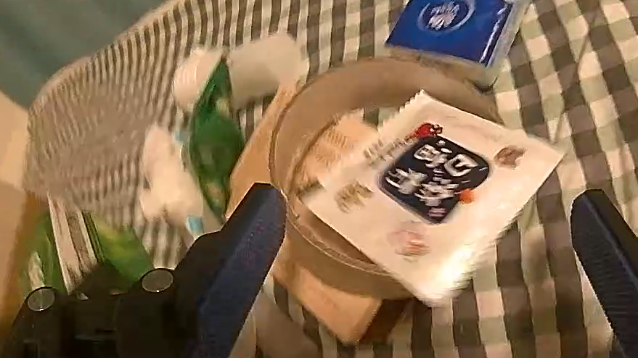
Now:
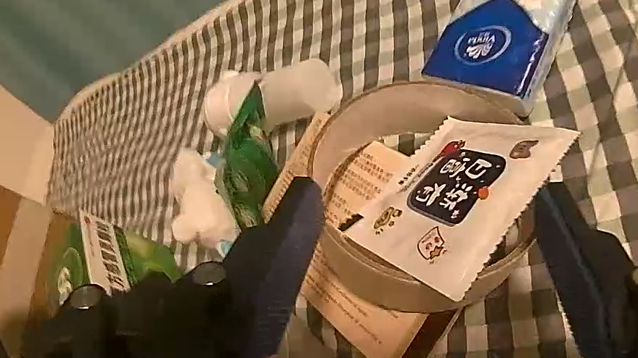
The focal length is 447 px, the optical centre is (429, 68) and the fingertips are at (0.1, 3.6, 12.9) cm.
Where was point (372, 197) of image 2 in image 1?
[336, 166]
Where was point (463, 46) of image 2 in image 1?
[426, 16]
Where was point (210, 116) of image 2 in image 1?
[179, 93]
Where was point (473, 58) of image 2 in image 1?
[436, 28]
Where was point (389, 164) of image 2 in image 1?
[354, 134]
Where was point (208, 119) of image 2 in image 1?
[177, 96]
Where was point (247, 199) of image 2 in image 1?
[213, 172]
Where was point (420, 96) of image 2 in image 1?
[386, 74]
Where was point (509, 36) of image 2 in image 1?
[472, 5]
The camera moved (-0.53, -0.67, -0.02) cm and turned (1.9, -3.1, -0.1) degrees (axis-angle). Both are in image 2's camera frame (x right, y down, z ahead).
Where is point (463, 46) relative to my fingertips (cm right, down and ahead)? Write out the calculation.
In image 1: (426, 16)
Lens distortion: small
With the camera's turn undone = (426, 16) rotated by (-1.9, 3.1, 0.1) degrees = (450, 31)
Parallax in y = 31 - 46 = -15 px
Pixels from centre = 31 - 68 = -37 px
Depth = (focal length × move down - pixels from centre × move ahead) / parallax = (447 × (-0.67) - (-37) × (-0.02)) / (-15) = (-299.49 - 0.74) / (-15) = -300.23 / (-15) = 20.0 cm
Right of the camera = (x - centre x) × depth / focal length = (463 - 429) × 20.0 / 447 = 1.5 cm
Down from the camera = (y - centre y) × depth / focal length = (46 - 68) × 20.0 / 447 = -1.0 cm
From the fingertips = (right, down, depth) - fingertips = (1.5, -1.0, 20.0) - (0.1, 3.6, 12.9) = (1.4, -4.6, 7.1) cm
If I closed now, would that point be between the fingertips? no
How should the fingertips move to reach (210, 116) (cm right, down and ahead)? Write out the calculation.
In image 1: (179, 93)
Lens distortion: too large to triangulate
Depth by eye ≈ 26.0 cm
Right of the camera ≈ -14.0 cm
Down from the camera ≈ 3.0 cm
From the fingertips = (right, down, depth) - fingertips = (-14.0, 3.0, 26.0) - (0.1, 3.6, 12.9) = (-14.1, -0.6, 13.1) cm
If I closed now, would that point be between the fingertips? no
